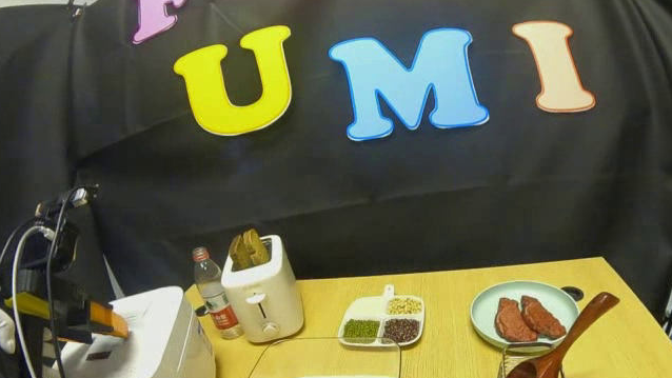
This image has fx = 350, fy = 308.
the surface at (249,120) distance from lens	33.4 in.
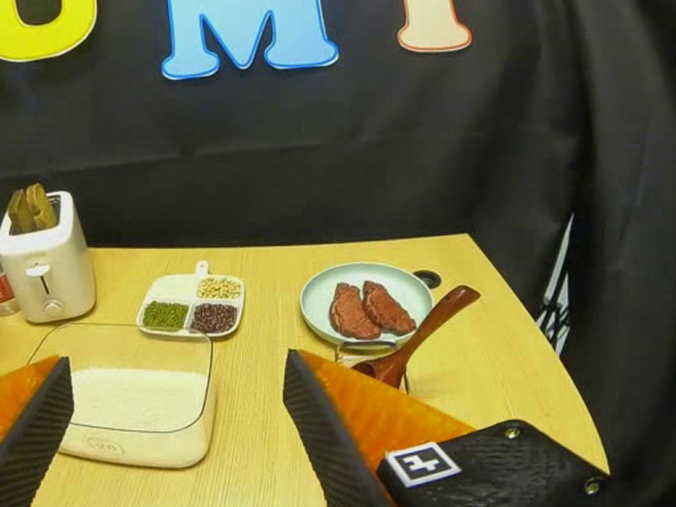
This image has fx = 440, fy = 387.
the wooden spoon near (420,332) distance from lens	16.7 in.
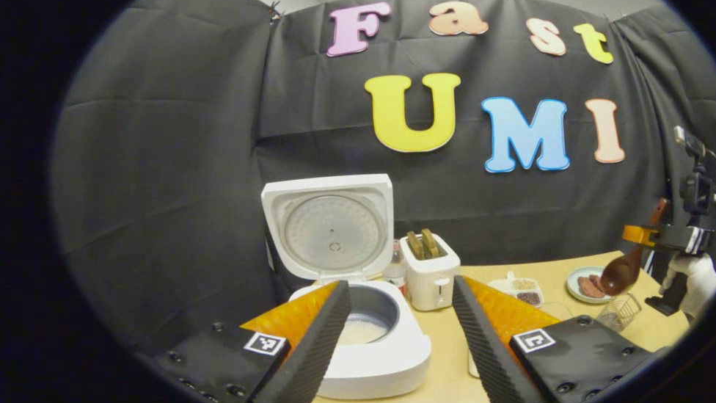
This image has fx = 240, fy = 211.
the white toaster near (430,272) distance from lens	21.5 in.
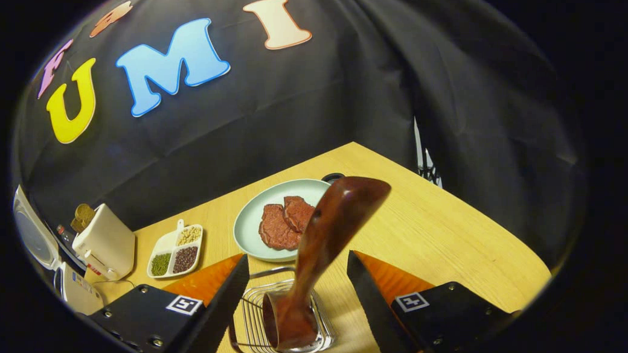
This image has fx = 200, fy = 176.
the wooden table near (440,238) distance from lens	8.5 in.
